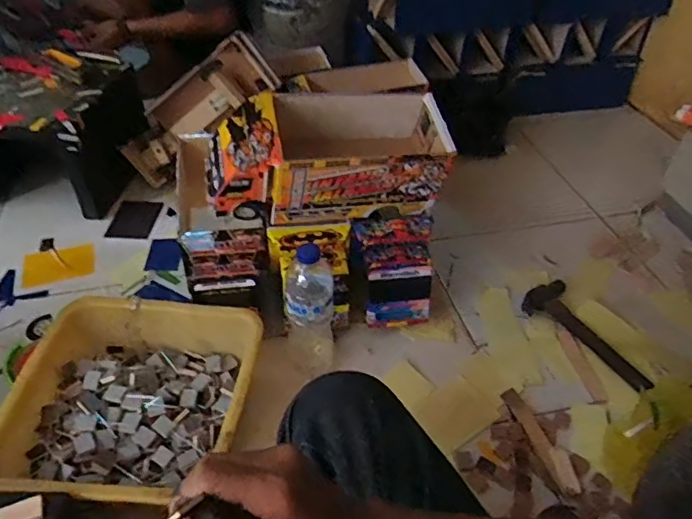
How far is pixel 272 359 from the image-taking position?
31.54 inches

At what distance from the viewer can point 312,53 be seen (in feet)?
4.095

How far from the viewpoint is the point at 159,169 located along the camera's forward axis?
3.647ft

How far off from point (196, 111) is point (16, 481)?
0.731m

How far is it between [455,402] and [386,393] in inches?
10.86

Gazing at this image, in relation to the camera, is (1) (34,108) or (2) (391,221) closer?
(2) (391,221)

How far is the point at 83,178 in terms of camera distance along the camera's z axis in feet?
3.483

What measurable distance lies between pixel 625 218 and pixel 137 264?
96.0cm

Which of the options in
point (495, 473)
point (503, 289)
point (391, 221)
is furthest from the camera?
point (503, 289)

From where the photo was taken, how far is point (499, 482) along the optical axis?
699mm

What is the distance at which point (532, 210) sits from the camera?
3.663 feet

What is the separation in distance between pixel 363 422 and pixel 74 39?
1.278 m

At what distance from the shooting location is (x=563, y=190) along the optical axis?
3.834 ft

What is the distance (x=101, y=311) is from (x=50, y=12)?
1.094 metres

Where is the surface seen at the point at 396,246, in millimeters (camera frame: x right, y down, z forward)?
(76, -20, 826)

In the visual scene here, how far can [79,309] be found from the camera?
740mm

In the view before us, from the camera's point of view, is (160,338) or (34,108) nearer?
(160,338)

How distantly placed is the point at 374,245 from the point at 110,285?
45.9 centimetres

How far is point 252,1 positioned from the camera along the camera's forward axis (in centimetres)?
126.0

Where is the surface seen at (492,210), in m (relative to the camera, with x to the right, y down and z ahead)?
(0.311, -0.103, 1.159)

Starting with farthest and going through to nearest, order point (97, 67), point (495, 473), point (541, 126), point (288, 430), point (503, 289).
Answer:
point (541, 126)
point (97, 67)
point (503, 289)
point (495, 473)
point (288, 430)

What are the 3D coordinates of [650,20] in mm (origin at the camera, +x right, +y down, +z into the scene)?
(759, -597, 1365)
